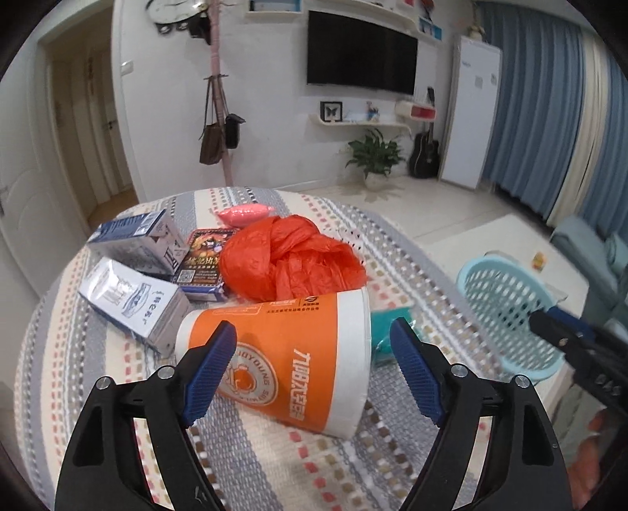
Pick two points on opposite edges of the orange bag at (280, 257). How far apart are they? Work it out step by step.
Real span ≈ 11.7 cm
Endpoints: (219, 265), (351, 248)
Span in pixels = √((351 - 219)² + (265 - 248)²) = 133 px
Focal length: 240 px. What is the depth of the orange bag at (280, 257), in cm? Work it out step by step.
Distance = focal length · real span / span in pixels = 240 · 11.7 / 133 = 21.1 cm
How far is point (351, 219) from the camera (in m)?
0.309
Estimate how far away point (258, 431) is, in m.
0.135
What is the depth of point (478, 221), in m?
1.737
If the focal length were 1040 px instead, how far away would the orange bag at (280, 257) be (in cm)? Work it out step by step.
Distance = focal length · real span / span in pixels = 1040 · 11.7 / 133 = 91.5 cm
